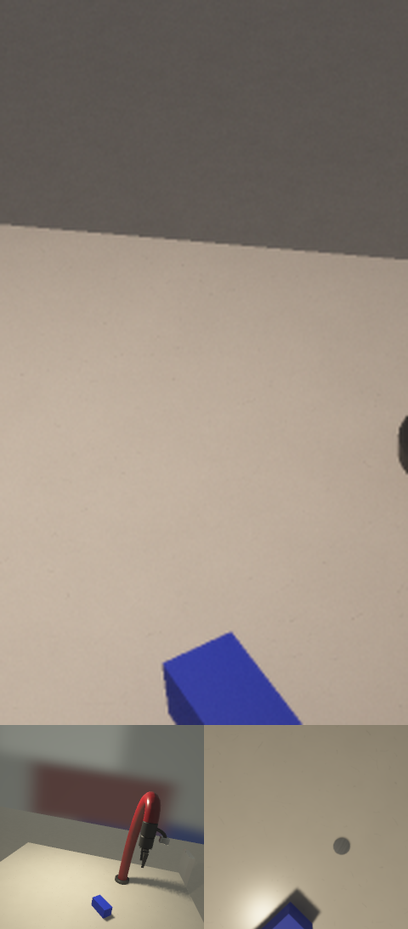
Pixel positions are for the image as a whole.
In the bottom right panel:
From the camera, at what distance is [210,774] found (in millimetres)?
396

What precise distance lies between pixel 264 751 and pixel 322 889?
0.702 ft

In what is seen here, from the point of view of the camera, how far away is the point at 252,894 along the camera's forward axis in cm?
41.0

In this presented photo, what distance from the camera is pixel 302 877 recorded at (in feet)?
1.339

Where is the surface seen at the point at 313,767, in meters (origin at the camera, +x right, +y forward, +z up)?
(0.010, 0.396, 0.083)

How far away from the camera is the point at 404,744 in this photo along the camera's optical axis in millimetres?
394

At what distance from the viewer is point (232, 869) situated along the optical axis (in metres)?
0.407

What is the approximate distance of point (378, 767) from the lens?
1.301 ft

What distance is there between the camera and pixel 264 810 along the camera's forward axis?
0.400 m

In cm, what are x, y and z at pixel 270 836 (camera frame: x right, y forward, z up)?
(-5.0, 40.3, -1.4)

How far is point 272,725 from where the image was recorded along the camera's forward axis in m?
0.391

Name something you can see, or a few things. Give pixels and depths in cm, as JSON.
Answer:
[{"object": "coin", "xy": [341, 846], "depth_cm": 40.3}]
